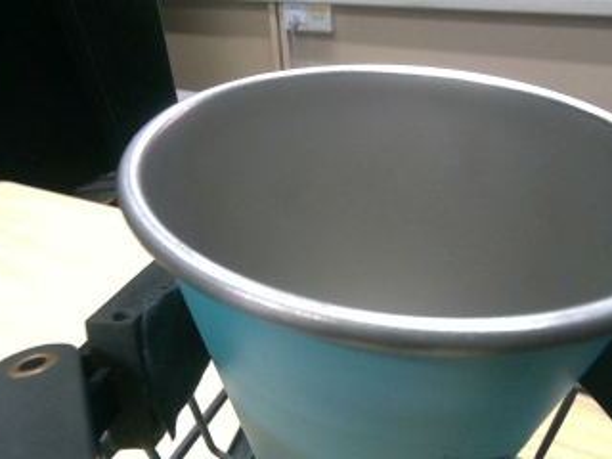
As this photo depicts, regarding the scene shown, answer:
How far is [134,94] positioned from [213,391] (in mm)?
1059

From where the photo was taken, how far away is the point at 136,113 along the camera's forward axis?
1154mm

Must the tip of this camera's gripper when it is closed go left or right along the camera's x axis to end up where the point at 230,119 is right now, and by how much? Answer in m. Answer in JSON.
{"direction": "left", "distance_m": 0.034}

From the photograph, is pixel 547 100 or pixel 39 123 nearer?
pixel 547 100

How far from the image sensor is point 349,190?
11.2cm

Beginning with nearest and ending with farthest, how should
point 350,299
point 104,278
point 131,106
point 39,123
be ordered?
point 350,299 → point 104,278 → point 39,123 → point 131,106

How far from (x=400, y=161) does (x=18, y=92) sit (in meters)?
1.11

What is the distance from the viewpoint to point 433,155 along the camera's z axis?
102mm

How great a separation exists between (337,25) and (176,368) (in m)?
1.45

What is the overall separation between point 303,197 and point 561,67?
1336mm

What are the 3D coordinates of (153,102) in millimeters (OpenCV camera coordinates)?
(-412, -348, 1175)

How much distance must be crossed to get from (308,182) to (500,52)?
4.309 ft

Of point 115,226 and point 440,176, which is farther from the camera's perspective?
point 115,226

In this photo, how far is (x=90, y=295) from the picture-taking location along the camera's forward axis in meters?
0.34

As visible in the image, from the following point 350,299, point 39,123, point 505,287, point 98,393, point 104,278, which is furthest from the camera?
point 39,123

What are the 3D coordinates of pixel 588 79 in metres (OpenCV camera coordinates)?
(0.805, -0.429, 1.111)

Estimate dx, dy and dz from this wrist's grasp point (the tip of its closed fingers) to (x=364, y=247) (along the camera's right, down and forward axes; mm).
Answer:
(-2, -1, 11)

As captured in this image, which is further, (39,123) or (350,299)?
(39,123)

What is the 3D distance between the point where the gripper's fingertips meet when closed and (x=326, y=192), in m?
0.02

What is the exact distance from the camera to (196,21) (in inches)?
61.41

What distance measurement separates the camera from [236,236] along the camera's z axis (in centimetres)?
9.4

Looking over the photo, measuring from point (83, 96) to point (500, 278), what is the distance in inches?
47.72

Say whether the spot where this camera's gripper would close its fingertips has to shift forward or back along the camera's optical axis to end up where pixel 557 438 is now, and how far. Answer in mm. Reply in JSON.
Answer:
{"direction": "forward", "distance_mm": 101}

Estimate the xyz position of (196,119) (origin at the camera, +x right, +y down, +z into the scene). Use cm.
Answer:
(-2.0, -2.1, 8.0)

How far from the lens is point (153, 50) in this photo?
3.698ft

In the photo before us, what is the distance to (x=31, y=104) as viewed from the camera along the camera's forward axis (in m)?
0.99

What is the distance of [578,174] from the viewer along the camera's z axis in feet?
0.25
